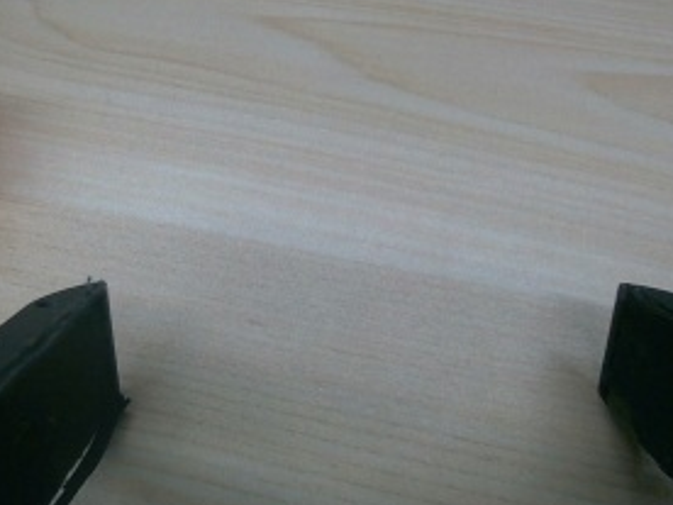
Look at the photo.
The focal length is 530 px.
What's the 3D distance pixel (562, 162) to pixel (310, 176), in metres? 0.06m
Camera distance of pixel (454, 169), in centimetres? 12cm
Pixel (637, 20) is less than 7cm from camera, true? No
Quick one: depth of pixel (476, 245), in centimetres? 11cm
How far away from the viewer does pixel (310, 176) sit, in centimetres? 12cm
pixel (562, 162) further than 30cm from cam No
